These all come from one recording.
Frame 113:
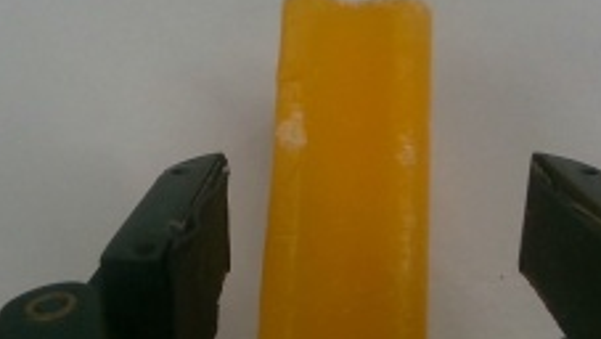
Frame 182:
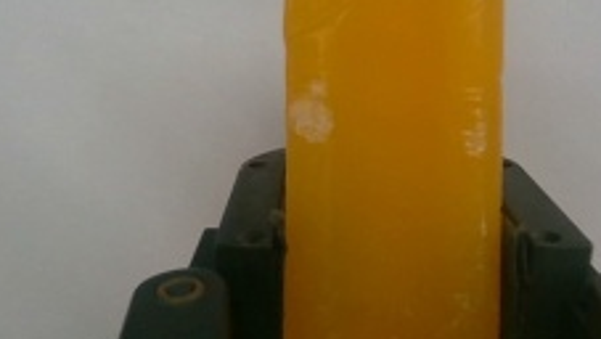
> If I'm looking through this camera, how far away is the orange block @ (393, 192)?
8.2 cm
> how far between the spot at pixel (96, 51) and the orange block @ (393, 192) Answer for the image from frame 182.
14.7 cm
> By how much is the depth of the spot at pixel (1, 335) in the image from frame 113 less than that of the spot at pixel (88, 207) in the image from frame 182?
12.2 cm
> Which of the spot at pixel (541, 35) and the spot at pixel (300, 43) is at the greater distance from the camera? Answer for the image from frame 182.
The spot at pixel (541, 35)
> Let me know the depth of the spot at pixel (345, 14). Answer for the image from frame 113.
10.5 cm
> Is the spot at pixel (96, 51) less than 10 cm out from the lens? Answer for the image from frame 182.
No
